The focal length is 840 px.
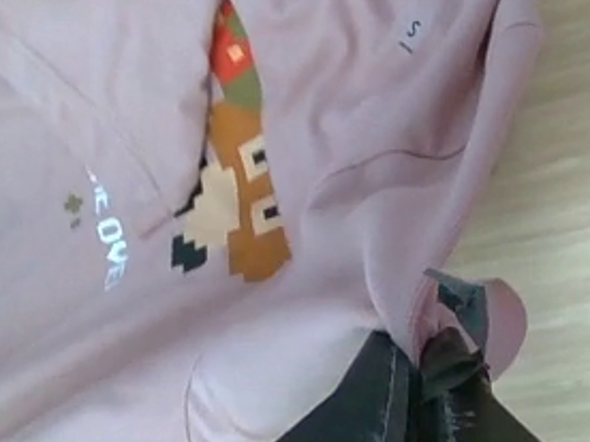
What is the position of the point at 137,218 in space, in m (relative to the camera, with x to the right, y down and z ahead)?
(-0.082, -0.001, 0.469)

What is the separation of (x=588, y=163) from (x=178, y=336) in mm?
227

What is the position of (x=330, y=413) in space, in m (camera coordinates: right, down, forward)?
(0.004, 0.023, 0.101)

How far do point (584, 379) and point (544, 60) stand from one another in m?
0.155

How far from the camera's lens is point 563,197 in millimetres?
382

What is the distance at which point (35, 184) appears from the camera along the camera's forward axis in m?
0.510

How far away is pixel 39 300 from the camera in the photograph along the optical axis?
0.501 m

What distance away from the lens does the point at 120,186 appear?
47.4 cm

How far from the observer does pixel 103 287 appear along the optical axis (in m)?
0.478

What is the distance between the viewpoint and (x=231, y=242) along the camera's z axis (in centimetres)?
43.8

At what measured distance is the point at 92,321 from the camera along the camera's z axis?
47.7 centimetres

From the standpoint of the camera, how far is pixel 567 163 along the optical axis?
1.239ft

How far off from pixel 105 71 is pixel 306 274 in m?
0.163

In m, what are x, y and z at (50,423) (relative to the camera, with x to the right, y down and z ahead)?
(-0.137, 0.116, 0.502)

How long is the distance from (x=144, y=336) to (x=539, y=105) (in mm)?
236

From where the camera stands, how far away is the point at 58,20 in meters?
0.473

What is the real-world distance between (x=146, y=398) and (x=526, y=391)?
20.2 cm
